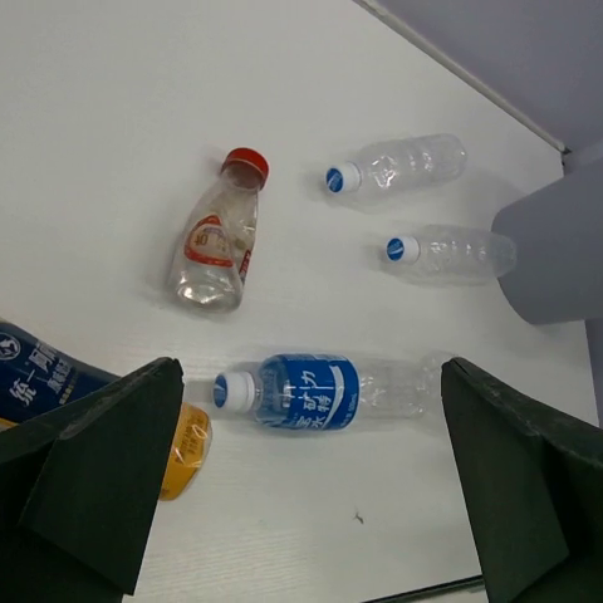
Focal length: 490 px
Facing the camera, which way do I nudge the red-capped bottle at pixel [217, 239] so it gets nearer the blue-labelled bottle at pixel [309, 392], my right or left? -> Left
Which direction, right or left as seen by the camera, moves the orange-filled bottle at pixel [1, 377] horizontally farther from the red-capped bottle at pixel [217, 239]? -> Left
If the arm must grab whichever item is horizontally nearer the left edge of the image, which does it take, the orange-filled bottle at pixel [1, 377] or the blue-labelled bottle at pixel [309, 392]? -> The orange-filled bottle
